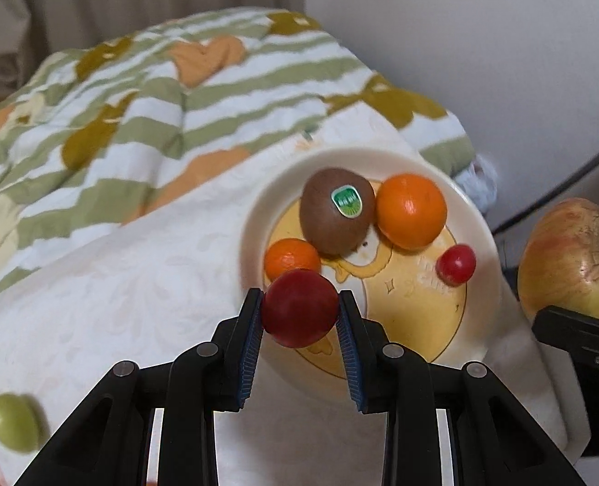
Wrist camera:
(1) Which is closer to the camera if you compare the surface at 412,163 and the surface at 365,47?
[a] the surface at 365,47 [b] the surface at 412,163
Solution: b
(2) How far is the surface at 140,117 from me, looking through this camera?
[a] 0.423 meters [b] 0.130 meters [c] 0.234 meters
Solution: a
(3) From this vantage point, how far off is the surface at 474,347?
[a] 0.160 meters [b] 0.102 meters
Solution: a
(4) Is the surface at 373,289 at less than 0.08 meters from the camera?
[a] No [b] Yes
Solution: a
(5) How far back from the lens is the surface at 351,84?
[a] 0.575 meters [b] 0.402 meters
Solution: a
